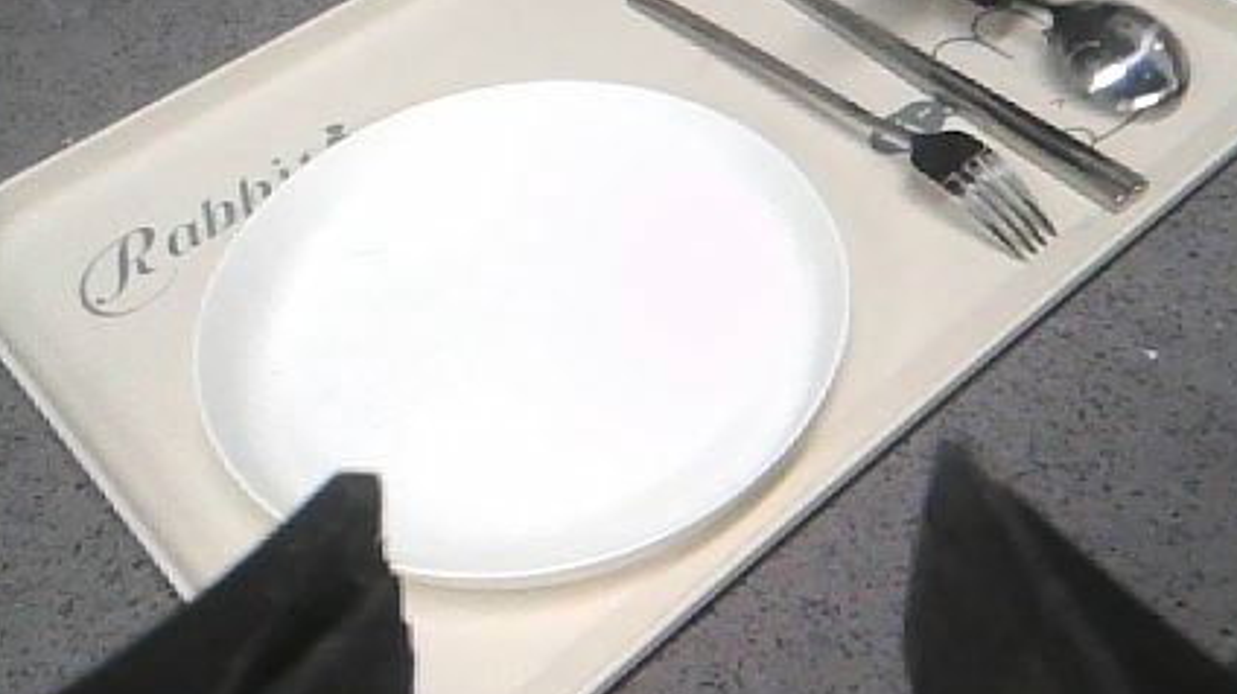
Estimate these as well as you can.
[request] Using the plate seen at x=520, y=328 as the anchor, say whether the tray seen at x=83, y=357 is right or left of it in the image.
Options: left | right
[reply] left
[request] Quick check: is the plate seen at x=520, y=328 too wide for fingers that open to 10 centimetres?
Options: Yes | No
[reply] Yes
